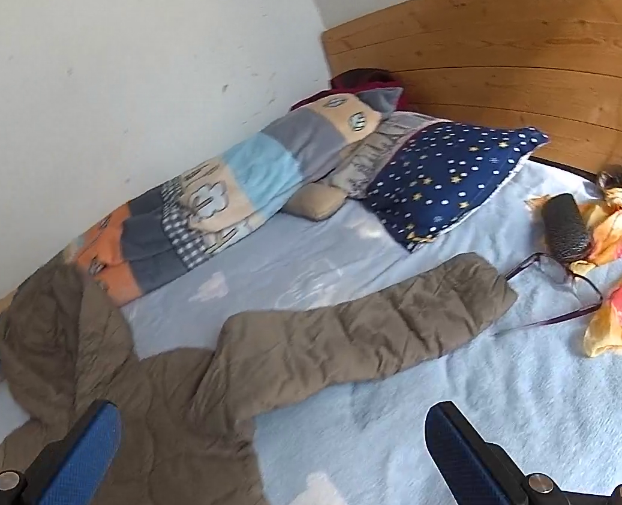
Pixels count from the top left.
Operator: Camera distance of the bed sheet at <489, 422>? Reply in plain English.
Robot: The depth of the bed sheet at <489, 422> is 288 mm.
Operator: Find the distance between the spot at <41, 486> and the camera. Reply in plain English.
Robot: The spot at <41, 486> has a depth from the camera of 53 mm.
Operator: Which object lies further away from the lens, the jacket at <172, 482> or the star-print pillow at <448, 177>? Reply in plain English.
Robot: Given the jacket at <172, 482> and the star-print pillow at <448, 177>, the farther one from the lens is the star-print pillow.
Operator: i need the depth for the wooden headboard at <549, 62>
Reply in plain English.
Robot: By my estimate, the wooden headboard at <549, 62> is 522 mm from the camera.
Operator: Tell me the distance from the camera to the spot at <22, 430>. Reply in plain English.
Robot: In camera coordinates, the spot at <22, 430> has a depth of 437 mm.
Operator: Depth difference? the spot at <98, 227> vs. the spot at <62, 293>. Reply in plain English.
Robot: The camera's distance to the spot at <98, 227> is greater than its distance to the spot at <62, 293> by 469 mm.
